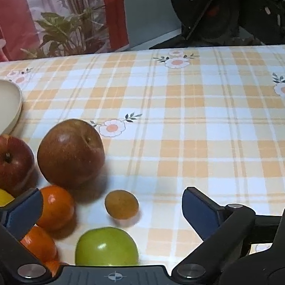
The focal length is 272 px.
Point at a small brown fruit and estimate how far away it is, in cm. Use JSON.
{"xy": [121, 203], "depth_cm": 21.7}
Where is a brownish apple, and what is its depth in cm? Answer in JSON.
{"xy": [71, 152], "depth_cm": 23.1}
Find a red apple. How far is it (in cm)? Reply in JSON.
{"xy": [2, 163], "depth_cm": 24.1}
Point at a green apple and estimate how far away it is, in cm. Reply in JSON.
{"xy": [106, 247], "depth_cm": 17.0}
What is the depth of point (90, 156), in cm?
23.5
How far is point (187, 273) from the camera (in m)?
0.06
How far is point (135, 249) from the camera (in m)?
0.18
